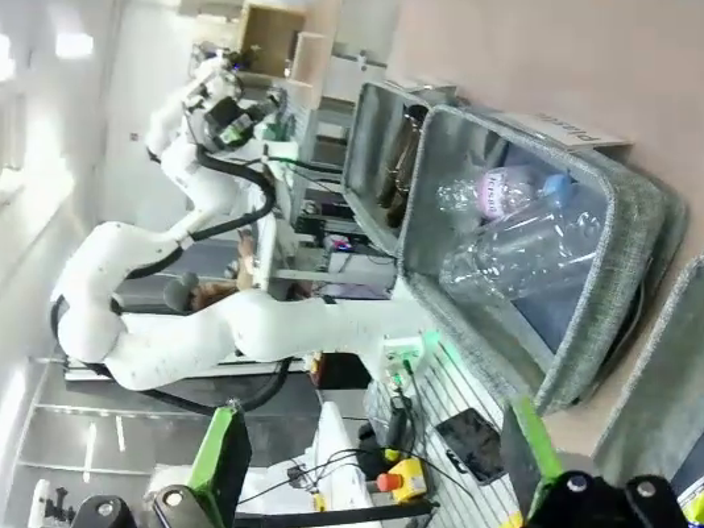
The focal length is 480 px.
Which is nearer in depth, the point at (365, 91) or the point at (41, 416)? point at (365, 91)
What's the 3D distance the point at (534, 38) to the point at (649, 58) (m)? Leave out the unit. 0.180
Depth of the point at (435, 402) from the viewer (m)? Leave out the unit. 0.864
